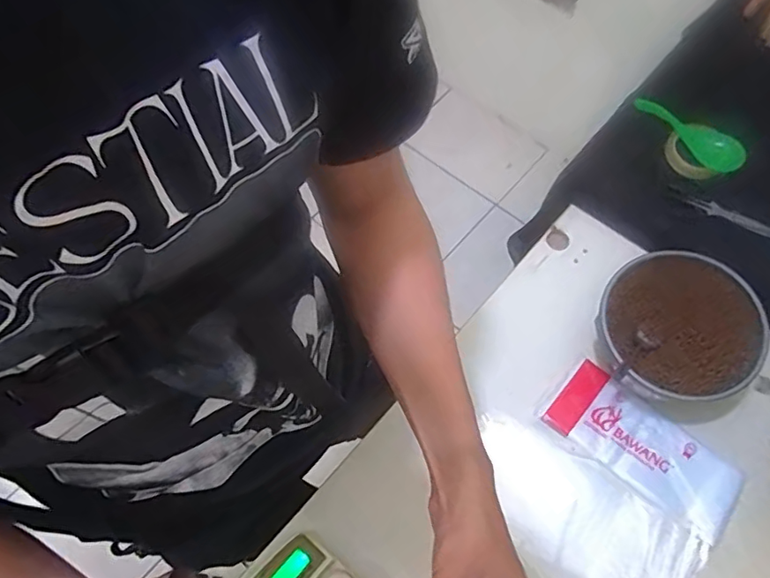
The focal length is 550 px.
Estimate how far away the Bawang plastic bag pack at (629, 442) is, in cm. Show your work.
Endpoints: (560, 387), (731, 515)
Real span ≈ 27.3 cm
Apparent span = √((731 − 560)² + (515 − 387)²) = 214 px
Depth = focal length × real span / apparent span = 550 × 27.3 / 214 = 70.2 cm
